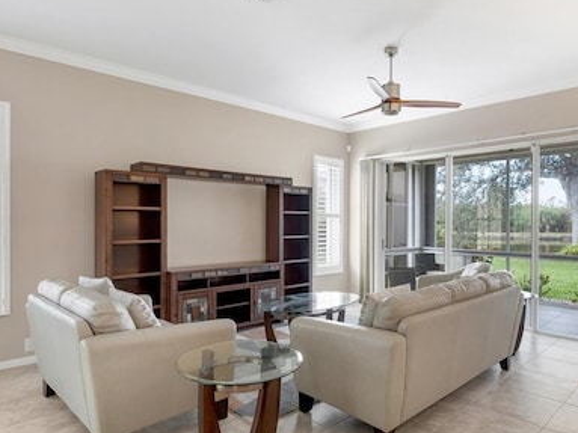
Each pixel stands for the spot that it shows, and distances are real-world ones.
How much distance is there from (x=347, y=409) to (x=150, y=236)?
3053mm

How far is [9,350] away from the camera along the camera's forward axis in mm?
4002

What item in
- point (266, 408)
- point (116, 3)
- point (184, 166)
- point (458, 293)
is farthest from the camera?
point (184, 166)

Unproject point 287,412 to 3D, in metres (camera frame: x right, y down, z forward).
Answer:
(0.00, 1.37, 2.88)

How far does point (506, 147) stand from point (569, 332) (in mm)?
2294

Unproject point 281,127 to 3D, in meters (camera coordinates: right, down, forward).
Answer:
(-0.07, -1.25, 5.98)

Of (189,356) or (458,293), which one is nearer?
(189,356)

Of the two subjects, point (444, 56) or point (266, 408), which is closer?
point (266, 408)

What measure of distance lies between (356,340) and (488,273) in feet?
4.71

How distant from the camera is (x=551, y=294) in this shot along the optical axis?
4.63 metres

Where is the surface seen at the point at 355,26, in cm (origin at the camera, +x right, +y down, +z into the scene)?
(55, -153, 336)

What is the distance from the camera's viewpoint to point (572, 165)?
438cm

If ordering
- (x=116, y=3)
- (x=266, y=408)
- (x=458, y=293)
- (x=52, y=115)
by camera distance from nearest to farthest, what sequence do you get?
(x=266, y=408) < (x=458, y=293) < (x=116, y=3) < (x=52, y=115)

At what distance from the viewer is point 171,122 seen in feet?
16.4

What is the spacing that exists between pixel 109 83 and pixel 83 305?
2.85 meters

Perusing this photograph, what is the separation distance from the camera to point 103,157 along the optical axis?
451 cm

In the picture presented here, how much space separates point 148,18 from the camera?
11.5 ft

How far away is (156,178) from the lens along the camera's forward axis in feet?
14.8

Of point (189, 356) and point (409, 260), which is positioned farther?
point (409, 260)

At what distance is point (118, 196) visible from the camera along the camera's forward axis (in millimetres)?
4554

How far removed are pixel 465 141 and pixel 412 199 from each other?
51.8 inches

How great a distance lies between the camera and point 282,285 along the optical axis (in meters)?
5.42

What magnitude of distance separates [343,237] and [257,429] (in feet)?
15.6
